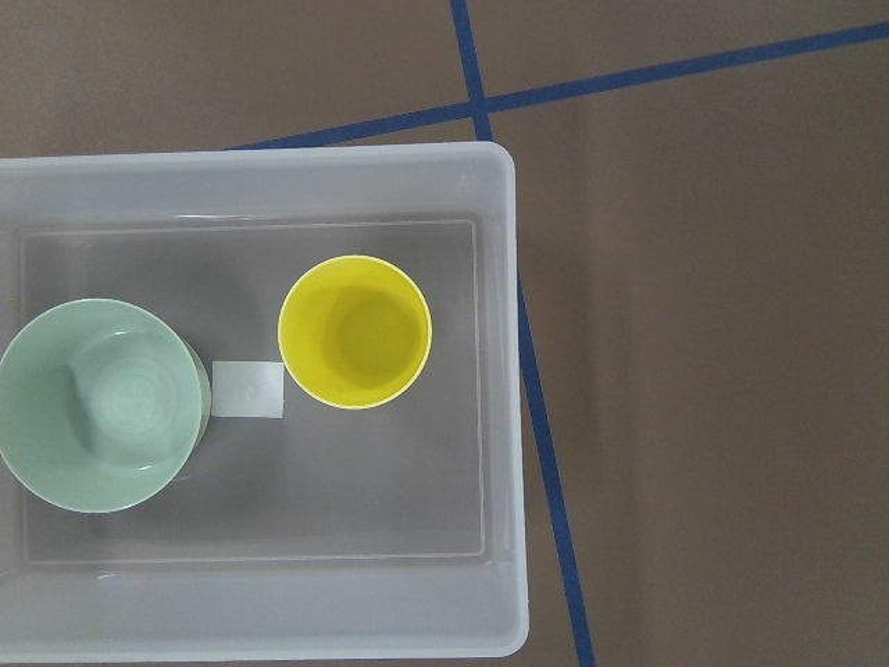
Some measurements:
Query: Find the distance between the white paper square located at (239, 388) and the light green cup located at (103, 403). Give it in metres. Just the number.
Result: 0.084
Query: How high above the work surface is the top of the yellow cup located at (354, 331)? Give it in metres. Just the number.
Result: 0.073
